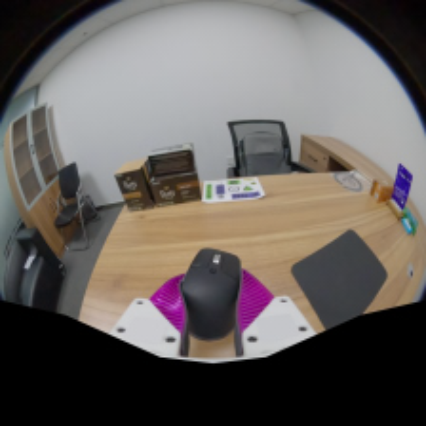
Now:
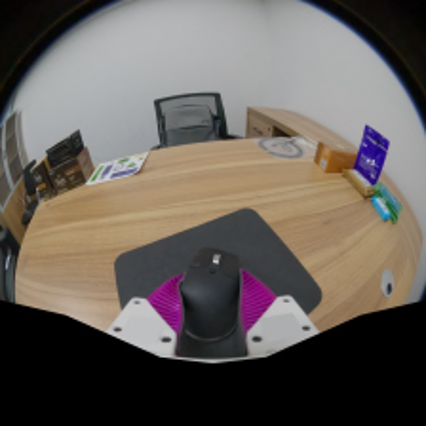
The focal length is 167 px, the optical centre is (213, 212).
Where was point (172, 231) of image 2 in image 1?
[319, 244]
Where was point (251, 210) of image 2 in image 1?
[353, 231]
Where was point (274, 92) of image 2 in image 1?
[319, 118]
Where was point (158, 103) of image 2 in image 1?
[232, 126]
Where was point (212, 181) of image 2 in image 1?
[324, 210]
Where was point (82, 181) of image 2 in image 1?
[197, 198]
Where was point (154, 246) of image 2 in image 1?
[315, 255]
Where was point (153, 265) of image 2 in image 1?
[319, 267]
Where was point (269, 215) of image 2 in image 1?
[360, 233]
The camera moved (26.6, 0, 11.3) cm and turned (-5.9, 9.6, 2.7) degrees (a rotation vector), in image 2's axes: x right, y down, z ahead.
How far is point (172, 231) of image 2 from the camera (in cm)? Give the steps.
Match in image 1: (319, 244)
Lens distortion: too large to triangulate
Depth ≈ 26.7 cm
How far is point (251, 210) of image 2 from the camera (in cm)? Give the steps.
Match in image 1: (353, 231)
Lens distortion: too large to triangulate
Depth ≈ 29.3 cm
